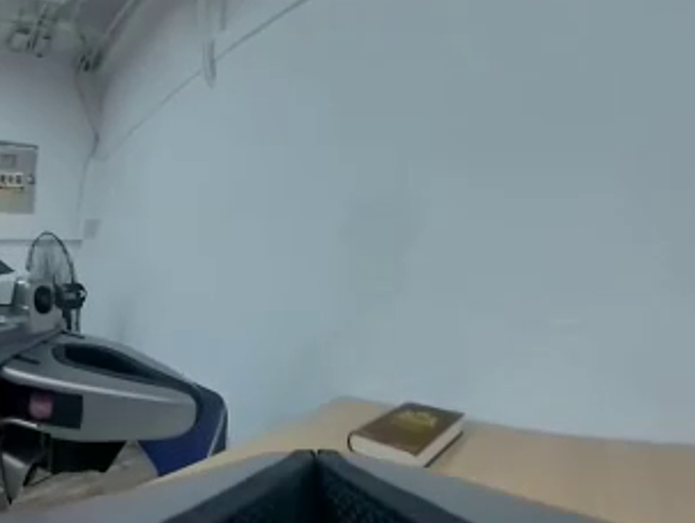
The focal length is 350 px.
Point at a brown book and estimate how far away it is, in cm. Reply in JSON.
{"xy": [408, 434], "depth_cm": 64.9}
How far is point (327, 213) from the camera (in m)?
1.051
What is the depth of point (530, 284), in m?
0.705
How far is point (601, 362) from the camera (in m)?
0.607
